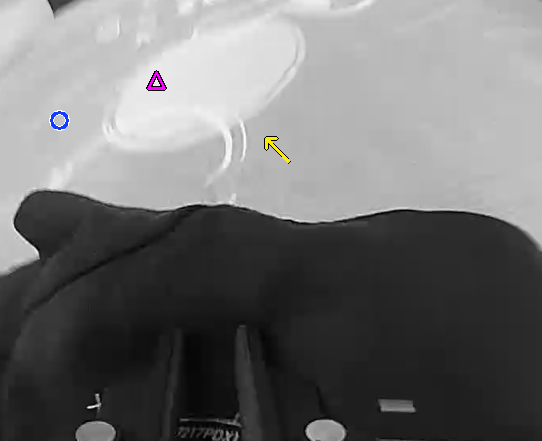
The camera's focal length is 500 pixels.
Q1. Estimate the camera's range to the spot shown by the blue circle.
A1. 39.8 cm.

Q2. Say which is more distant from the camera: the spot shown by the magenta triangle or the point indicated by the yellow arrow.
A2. The spot shown by the magenta triangle.

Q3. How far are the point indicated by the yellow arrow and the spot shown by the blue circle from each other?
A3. 21.8 cm.

